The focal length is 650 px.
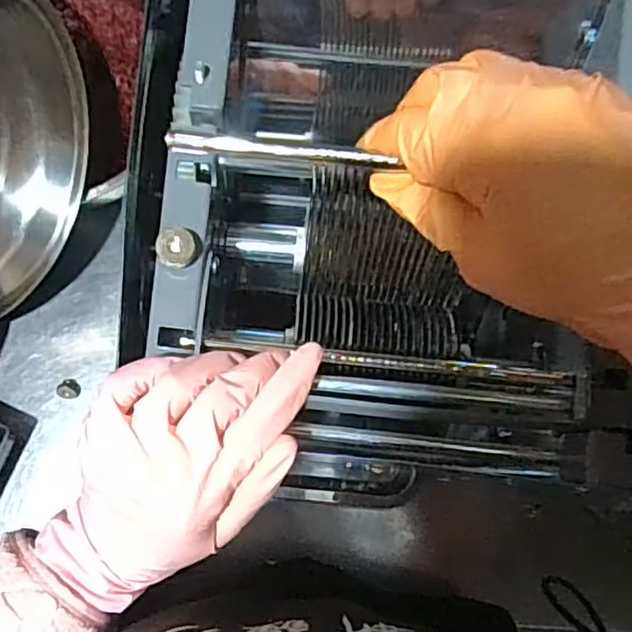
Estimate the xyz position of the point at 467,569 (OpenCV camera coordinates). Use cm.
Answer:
(14.4, 24.5, 60.6)

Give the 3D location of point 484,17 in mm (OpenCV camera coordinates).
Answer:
(113, -201, 526)

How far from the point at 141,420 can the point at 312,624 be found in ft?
0.398

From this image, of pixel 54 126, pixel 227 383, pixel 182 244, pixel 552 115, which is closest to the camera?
pixel 552 115

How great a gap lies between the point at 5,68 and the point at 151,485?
43.8cm

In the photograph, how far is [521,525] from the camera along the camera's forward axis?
2.002 feet

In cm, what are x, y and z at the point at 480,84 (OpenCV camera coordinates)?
(5.4, -7.6, 25.2)

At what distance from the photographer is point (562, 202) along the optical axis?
230 mm

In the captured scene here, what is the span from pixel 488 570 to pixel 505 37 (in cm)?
44.1

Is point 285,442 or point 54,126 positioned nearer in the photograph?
point 285,442

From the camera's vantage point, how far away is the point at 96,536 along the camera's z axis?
1.008ft

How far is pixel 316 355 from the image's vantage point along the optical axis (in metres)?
0.318

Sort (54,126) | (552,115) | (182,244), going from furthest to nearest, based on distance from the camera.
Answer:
(54,126), (182,244), (552,115)

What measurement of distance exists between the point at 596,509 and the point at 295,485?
27.5cm

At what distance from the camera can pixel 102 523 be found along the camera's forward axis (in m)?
0.303

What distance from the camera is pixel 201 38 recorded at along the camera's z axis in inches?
14.00

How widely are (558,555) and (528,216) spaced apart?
1.567ft

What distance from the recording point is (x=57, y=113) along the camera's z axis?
0.555 m

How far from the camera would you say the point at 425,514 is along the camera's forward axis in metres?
0.609

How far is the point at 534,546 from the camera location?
60.8 cm

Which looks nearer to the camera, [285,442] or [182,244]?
[285,442]

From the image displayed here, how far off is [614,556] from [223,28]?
550mm

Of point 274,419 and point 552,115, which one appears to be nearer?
point 552,115
